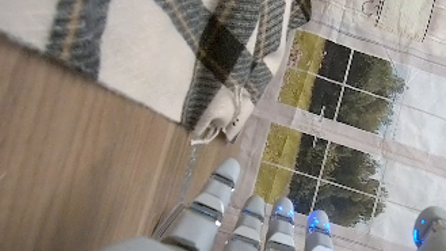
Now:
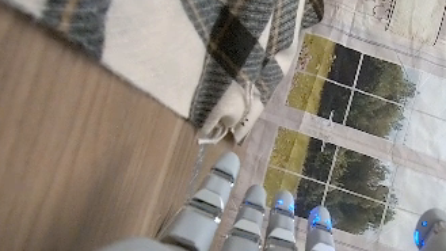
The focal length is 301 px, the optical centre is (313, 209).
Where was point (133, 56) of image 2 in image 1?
[127, 71]
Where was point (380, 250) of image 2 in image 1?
[371, 242]
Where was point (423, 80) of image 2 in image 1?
[412, 75]
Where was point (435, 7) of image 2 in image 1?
[424, 3]
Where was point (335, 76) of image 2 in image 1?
[325, 72]
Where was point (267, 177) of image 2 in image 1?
[260, 172]
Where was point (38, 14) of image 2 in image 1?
[43, 48]
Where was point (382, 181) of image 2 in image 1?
[373, 174]
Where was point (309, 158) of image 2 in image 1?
[301, 153]
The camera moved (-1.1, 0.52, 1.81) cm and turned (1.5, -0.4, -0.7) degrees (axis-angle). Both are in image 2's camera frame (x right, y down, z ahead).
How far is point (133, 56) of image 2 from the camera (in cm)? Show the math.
Match in image 1: (127, 71)
Lens distortion: small, but non-square pixels can throw off triangulation
Depth ~ 16.8 cm
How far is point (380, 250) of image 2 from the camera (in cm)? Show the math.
Match in image 1: (371, 242)
Lens distortion: small
With the camera's turn undone = (371, 242) rotated by (-1.5, 0.4, 0.7) degrees = (373, 251)
Parallax in x = 373 - 380 = -7 px, too small to triangulate
Depth ~ 62.5 cm
